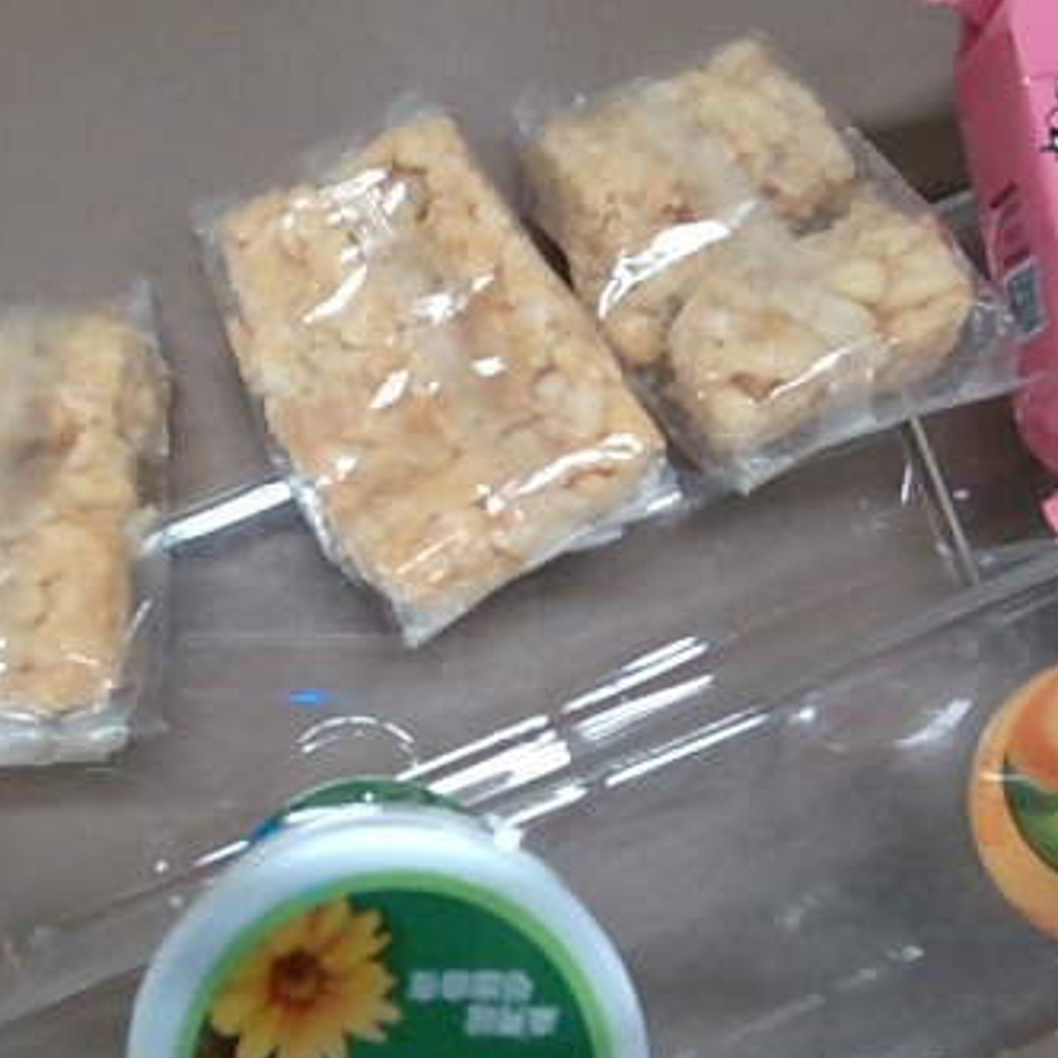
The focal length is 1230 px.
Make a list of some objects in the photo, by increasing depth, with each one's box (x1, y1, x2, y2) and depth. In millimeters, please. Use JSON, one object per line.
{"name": "wrapped rice cracker", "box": [519, 35, 1013, 491], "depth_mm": 254}
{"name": "wrapped rice cracker", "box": [198, 102, 672, 647], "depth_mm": 258}

